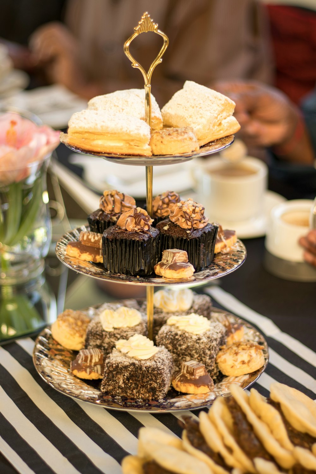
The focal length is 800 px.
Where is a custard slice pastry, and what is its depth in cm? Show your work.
Pixel: (107, 133)
Endpoints: (61, 133), (149, 139)
Span in pixels = √((149 - 61)² + (139 - 133)²) = 88 px
Actual span ≈ 9.0 cm
Distance from the camera = focal length · actual span / span in pixels = 800 · 9.0 / 88 = 81.8 cm
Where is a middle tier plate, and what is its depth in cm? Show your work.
Pixel: (101, 274)
Endpoints: (58, 258), (236, 268)
Span in pixels = √((236 - 58)² + (268 - 258)²) = 178 px
Actual span ≈ 19.5 cm
Distance from the camera = focal length · actual span / span in pixels = 800 · 19.5 / 178 = 87.6 cm
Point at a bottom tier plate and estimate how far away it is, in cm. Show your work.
Pixel: (92, 393)
Endpoints: (37, 370), (257, 378)
Span in pixels = √((257 - 37)² + (378 - 370)²) = 220 px
Actual span ≈ 24.6 cm
Distance from the camera = focal length · actual span / span in pixels = 800 · 24.6 / 220 = 89.5 cm
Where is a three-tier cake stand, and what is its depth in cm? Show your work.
Pixel: (149, 282)
Endpoints: (124, 407), (167, 38)
Span in pixels = √((167 - 124)² + (407 - 38)²) = 371 px
Actual span ≈ 40.6 cm
Distance from the camera = focal length · actual span / span in pixels = 800 · 40.6 / 371 = 87.5 cm
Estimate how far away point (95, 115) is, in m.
0.826
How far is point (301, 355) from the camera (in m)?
0.979
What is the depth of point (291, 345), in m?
1.000
